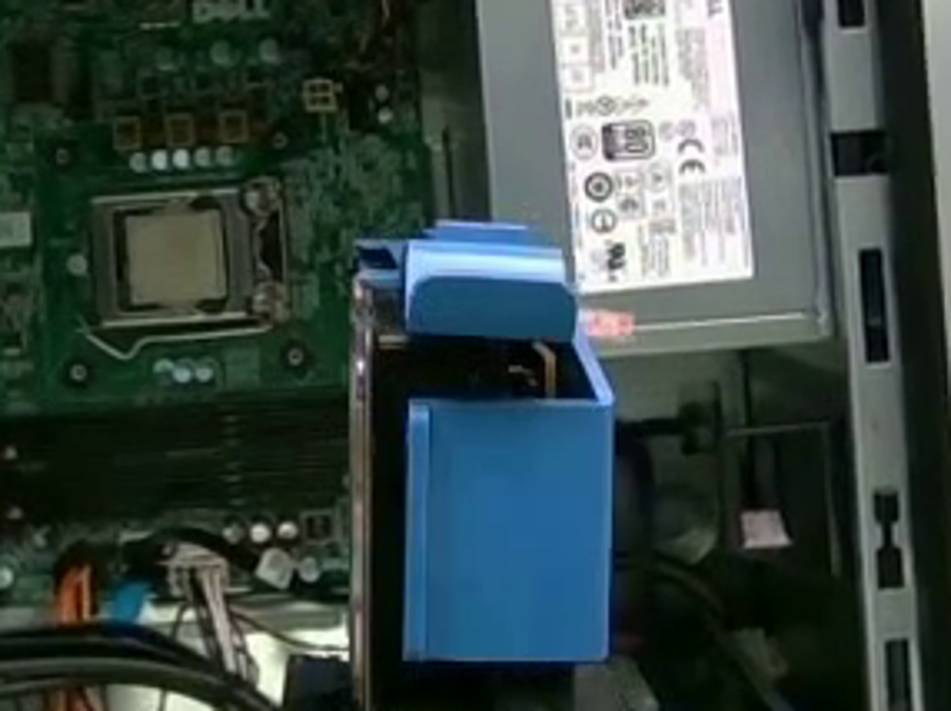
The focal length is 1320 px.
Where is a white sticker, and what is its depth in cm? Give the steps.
Pixel: (646, 41)
Endpoints: (564, 133), (740, 116)
Apparent span = sqrt((740 - 564)^2 + (133 - 116)^2) = 177 px
Real span ≈ 4.2 cm
Distance from the camera = focal length * real span / apparent span = 1320 * 4.2 / 177 = 31.3 cm
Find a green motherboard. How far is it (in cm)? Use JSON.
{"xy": [54, 207], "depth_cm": 45.3}
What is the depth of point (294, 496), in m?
0.450
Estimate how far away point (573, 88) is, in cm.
31.4
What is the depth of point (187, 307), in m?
0.449
